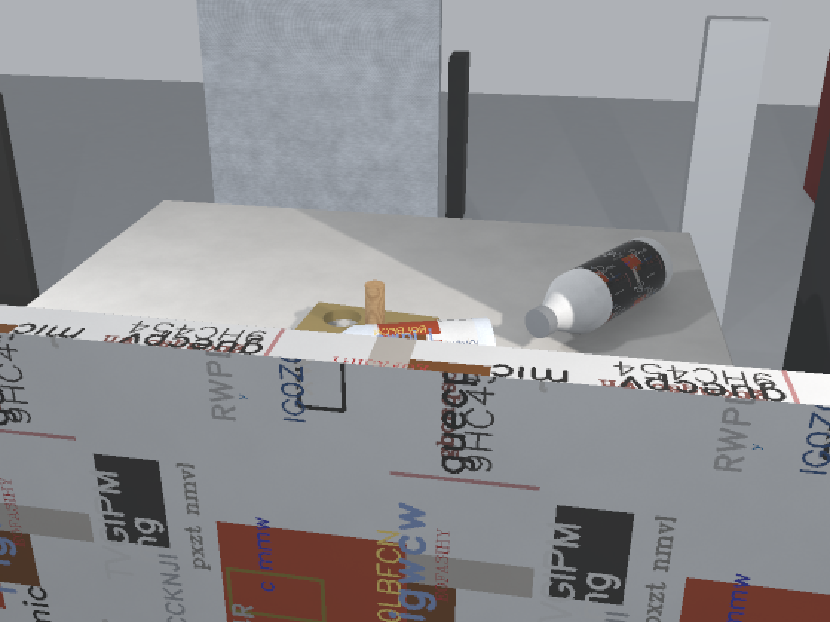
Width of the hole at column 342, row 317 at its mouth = 1.6 inches
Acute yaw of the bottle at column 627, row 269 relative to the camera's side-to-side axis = 46°
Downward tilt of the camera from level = 26°
